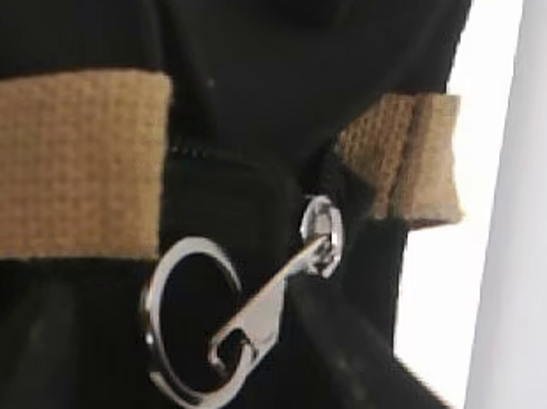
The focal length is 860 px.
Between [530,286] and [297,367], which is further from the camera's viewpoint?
[530,286]

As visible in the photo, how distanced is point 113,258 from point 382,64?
0.232ft

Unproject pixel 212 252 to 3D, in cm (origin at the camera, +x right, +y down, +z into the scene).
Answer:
(-0.9, 0.7, 12.5)

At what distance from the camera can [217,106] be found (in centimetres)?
13.6

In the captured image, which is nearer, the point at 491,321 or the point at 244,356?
the point at 244,356

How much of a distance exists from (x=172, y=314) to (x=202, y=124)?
2.9 cm

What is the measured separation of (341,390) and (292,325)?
0.064ft

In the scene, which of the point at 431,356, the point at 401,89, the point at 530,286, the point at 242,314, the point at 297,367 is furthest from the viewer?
the point at 530,286

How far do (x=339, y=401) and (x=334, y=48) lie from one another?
98 millimetres

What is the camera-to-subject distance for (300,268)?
136 millimetres

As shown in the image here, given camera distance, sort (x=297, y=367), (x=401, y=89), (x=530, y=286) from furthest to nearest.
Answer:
(x=530, y=286) > (x=401, y=89) > (x=297, y=367)

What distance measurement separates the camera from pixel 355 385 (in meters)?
0.091

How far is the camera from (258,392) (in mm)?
135

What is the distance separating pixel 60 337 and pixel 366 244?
3.14 inches

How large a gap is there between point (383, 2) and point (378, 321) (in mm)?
61

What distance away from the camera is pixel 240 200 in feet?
0.425

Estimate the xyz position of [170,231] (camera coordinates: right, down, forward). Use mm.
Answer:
(-15, 4, 122)

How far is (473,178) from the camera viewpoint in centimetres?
48.3

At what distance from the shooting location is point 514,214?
1.688 feet

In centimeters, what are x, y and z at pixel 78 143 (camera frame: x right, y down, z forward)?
(-2.6, -0.8, 11.4)

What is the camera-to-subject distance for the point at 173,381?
11.9 centimetres

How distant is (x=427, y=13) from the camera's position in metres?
0.158

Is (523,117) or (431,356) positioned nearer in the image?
(431,356)
